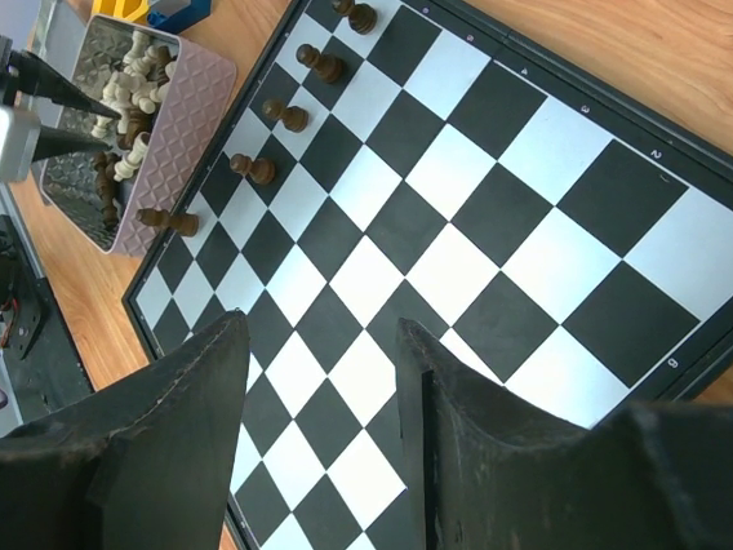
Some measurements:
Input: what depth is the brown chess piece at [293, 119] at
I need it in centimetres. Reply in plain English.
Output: The brown chess piece at [293, 119] sits about 33.3 cm away.
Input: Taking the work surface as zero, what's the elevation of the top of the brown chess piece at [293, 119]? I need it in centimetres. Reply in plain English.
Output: It reaches 4.7 cm.
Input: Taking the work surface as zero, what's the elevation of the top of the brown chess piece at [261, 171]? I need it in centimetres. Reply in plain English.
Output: It reaches 4.6 cm.
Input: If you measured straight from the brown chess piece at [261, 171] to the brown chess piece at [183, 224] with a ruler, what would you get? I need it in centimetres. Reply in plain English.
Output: Best guess: 8.1 cm.
